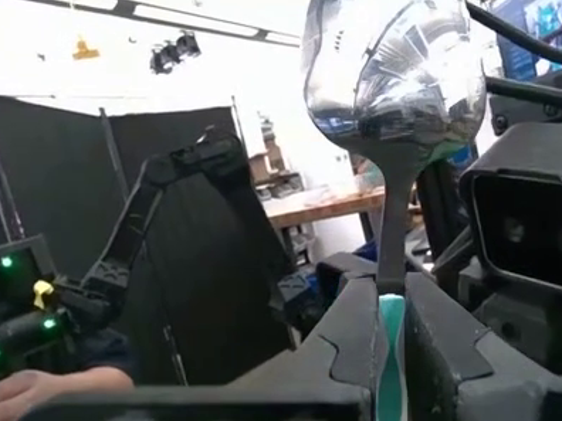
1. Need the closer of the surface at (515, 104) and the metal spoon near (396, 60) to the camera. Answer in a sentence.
It looks like the metal spoon near (396, 60) is nearer.
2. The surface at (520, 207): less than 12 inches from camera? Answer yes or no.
Yes.
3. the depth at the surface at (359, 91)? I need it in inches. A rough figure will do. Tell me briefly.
4 inches, roughly.
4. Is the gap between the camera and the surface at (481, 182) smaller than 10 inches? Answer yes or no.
Yes.
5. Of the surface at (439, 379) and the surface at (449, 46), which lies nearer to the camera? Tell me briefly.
the surface at (439, 379)
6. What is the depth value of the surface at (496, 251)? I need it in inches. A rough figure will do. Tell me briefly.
Around 6 inches.
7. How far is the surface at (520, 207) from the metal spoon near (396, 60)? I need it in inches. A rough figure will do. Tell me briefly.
Roughly 3 inches in a straight line.
